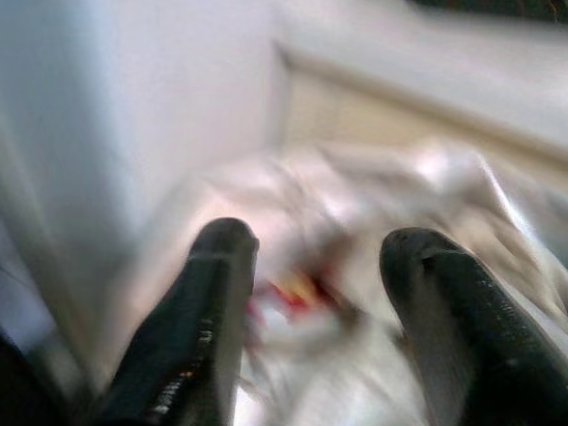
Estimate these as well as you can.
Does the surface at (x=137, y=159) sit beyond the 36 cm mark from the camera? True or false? False.
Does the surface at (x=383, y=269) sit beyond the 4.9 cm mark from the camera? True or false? True.
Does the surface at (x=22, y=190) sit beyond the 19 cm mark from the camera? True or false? True.
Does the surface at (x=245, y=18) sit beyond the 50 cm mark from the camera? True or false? False.
